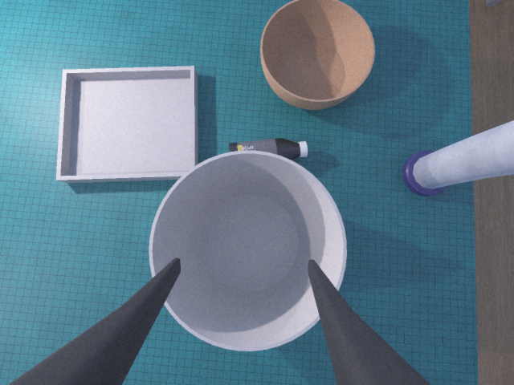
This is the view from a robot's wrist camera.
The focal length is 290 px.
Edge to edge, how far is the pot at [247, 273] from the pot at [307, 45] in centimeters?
14.9 cm.
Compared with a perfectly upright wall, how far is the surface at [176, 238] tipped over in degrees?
7°.
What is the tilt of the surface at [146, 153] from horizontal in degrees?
0°.
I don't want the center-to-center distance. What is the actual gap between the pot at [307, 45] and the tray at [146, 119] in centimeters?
13.5 cm.
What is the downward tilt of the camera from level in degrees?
82°.
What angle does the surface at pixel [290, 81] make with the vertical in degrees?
90°.
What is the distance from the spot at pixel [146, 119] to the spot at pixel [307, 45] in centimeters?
37.0 cm.
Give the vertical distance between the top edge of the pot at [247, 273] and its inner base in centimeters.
19.7 cm.
